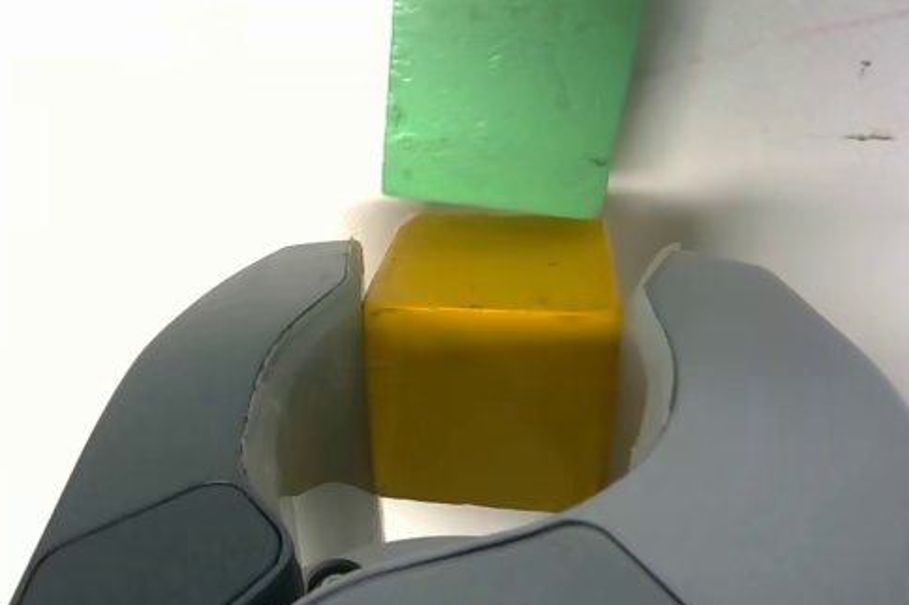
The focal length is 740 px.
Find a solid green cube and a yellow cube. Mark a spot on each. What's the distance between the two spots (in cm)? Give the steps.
Solid green cube: at (511, 57), depth ≈ 12.5 cm
Yellow cube: at (491, 310), depth ≈ 11.0 cm
Offset across the image ≈ 4.4 cm
Depth offset = 12.5 − 11.0 = 1.5 cm
Straight-line distance = √(offset across the image² + depth offset²) = √(4.4² + 1.5²) = 4.6 cm
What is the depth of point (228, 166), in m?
0.182
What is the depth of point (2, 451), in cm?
24.3
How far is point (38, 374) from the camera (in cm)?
22.4
